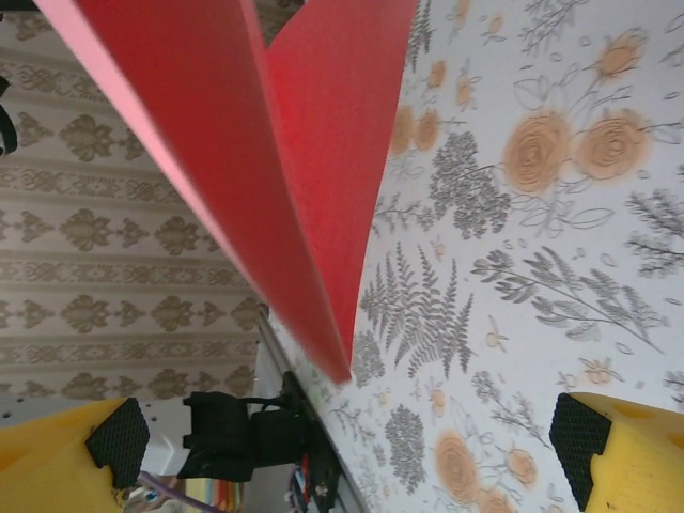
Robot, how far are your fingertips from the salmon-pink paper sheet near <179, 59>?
The salmon-pink paper sheet near <179, 59> is 0.076 m away.
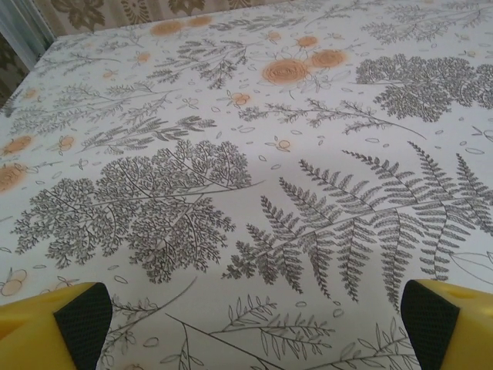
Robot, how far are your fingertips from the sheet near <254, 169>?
The sheet near <254, 169> is 0.114 m away.
